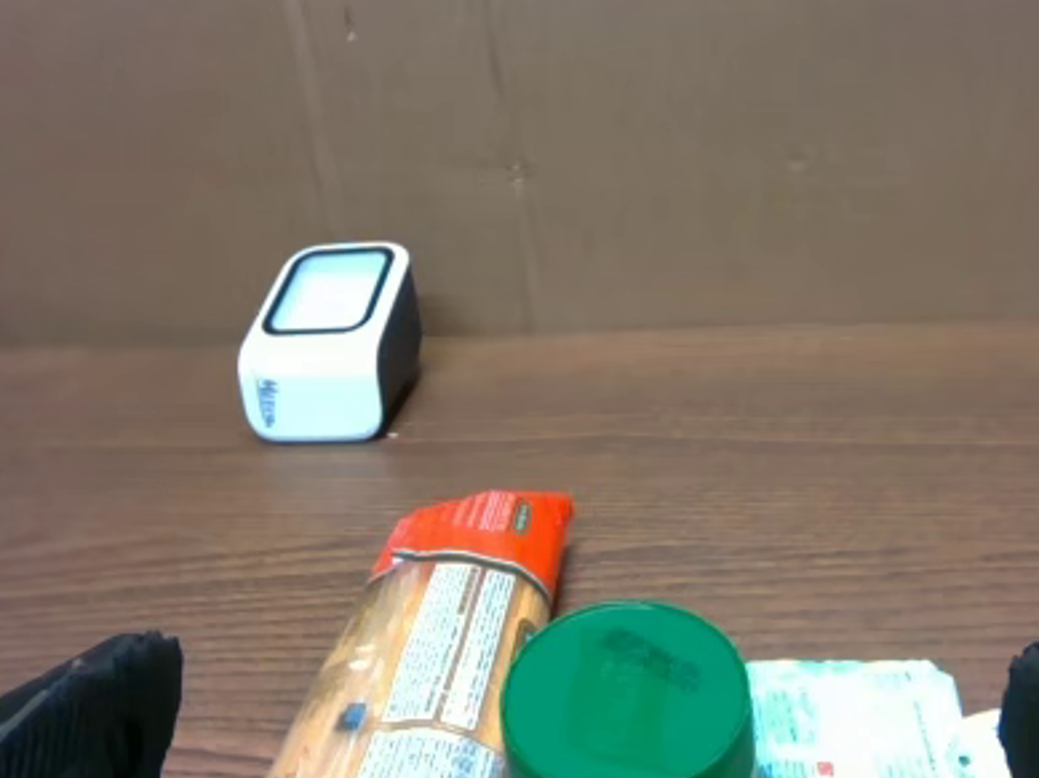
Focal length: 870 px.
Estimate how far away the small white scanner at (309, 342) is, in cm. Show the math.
Real span ≈ 10.9 cm
Opposite edges: (244, 342), (420, 342)
Span in the image = 420 − 244 = 176 px
Depth = focal length × real span / span in the image = 870 × 10.9 / 176 = 53.9 cm
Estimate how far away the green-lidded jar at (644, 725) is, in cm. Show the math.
Real span ≈ 6.1 cm
Opposite edges: (503, 725), (751, 725)
Span in the image = 751 − 503 = 248 px
Depth = focal length × real span / span in the image = 870 × 6.1 / 248 = 21.4 cm
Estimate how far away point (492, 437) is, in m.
0.514
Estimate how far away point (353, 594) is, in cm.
39.5
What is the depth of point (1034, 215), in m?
0.556
